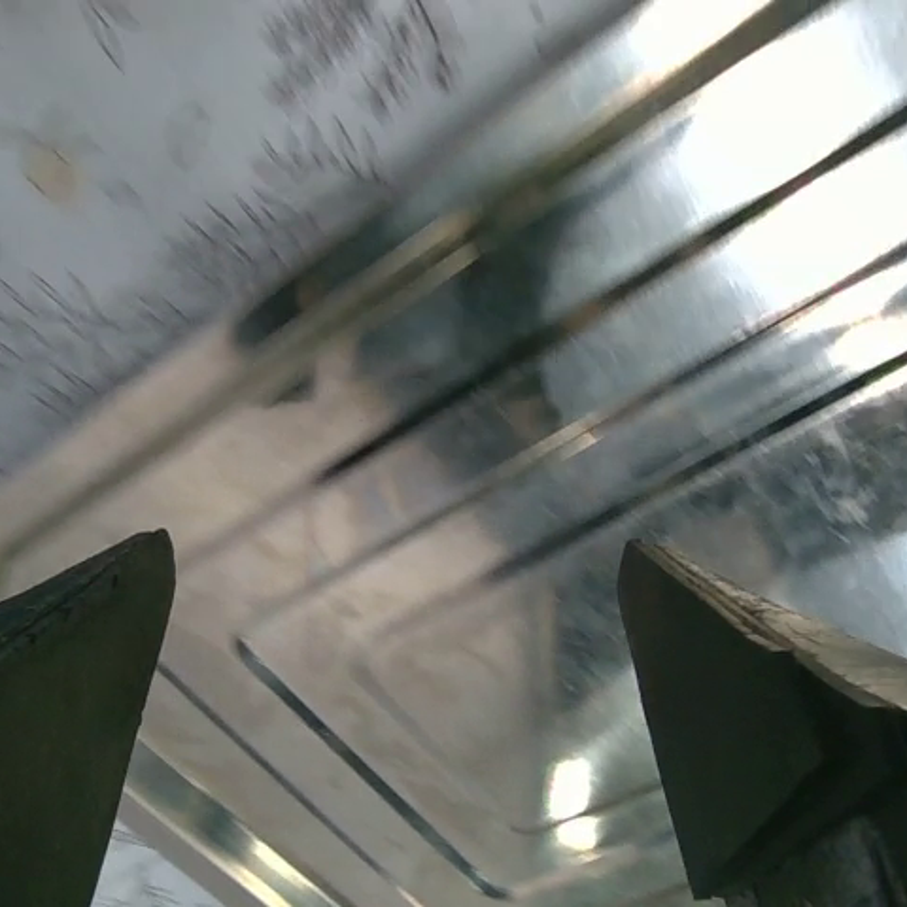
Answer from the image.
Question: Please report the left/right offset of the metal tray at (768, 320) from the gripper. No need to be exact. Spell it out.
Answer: Seven centimetres to the right

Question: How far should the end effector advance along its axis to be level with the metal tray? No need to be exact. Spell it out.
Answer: Four centimetres

